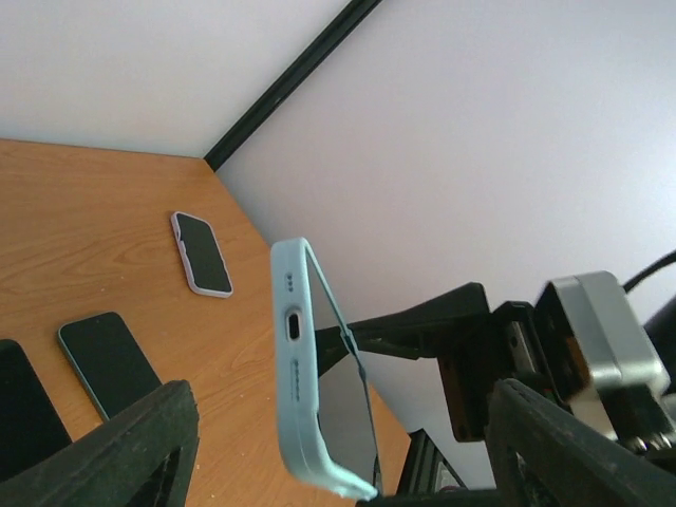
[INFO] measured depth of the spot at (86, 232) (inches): 19.8
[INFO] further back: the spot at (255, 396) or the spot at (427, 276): spot at (427, 276)
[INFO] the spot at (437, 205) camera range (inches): 30.6
